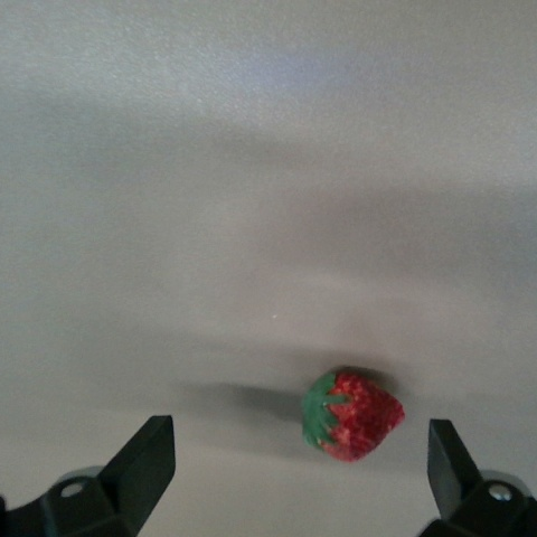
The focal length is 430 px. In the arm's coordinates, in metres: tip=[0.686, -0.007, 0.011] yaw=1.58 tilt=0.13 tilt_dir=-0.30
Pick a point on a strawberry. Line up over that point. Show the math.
Strawberry: pixel (349, 414)
Going straight down, the gripper lands at: (305, 427)
Error right in the picture ~ 0.017 m
Error up in the picture ~ 0.013 m
Picture right, in the arm's axes = (cos(yaw), sin(yaw)) = (cos(1.58), sin(1.58)) = (-0.009, 1.000)
Picture up, in the arm's axes = (-sin(yaw), cos(yaw)) = (-1.000, -0.009)
Move = error right * picture right + error up * picture up = 0.017 * (-0.009, 1.000) + 0.013 * (-1.000, -0.009) = (-0.013, 0.017) m
Goal = tip + move = (0.686, -0.007) + (-0.013, 0.017) = (0.673, 0.010) m
Length of the move = sqrt((-0.013)**2 + 0.017**2) = 0.021 m
Lined up already (within 0.02 m)? 0.021 >= 0.02, so no
